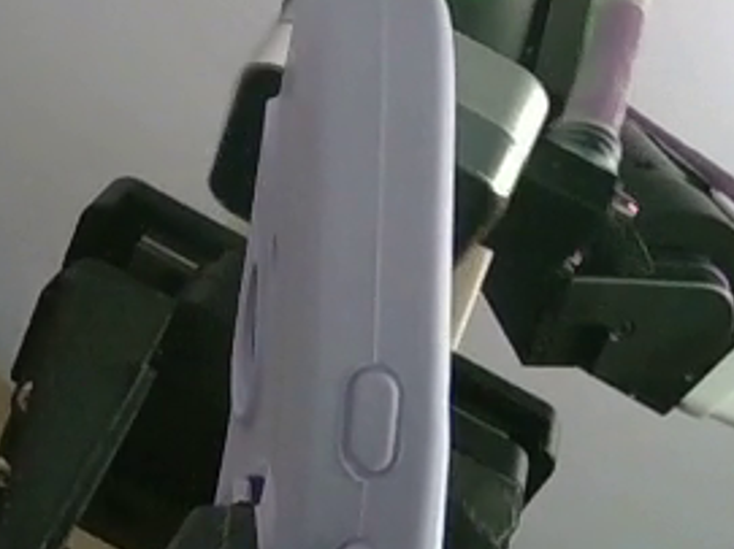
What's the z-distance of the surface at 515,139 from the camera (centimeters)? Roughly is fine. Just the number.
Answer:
16
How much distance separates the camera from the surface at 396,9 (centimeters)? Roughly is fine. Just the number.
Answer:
8
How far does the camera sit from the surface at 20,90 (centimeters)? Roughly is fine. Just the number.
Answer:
71
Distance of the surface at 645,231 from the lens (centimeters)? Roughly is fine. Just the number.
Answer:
29
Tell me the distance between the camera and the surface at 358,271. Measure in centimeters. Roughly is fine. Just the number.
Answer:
7
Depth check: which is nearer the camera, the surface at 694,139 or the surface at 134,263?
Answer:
surface at 134,263
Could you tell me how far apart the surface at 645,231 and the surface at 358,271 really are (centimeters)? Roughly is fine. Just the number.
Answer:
23
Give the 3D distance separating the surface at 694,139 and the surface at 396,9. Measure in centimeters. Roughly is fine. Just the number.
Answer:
67
